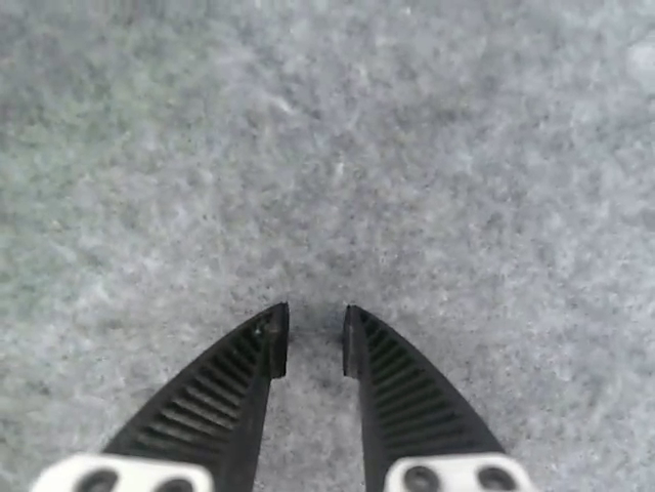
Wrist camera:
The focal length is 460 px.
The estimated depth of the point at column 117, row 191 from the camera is 12 centimetres.
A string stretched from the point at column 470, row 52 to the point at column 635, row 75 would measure 5 centimetres.
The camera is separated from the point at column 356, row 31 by 12 centimetres.
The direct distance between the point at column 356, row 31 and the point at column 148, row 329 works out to 10 centimetres.
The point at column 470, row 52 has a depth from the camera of 12 centimetres.
